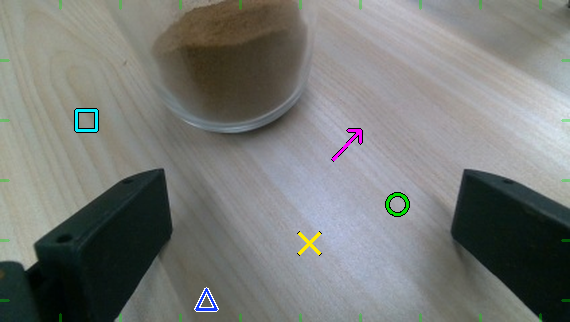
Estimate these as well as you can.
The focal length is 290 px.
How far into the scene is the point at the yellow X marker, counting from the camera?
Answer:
~11.0 cm
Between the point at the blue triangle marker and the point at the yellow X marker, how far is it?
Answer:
~4.1 cm
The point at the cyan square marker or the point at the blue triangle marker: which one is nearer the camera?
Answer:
The point at the blue triangle marker
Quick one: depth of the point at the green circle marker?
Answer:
~11.6 cm
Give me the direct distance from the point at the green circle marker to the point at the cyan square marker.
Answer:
~14.4 cm
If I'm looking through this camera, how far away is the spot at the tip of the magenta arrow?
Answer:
~13.3 cm
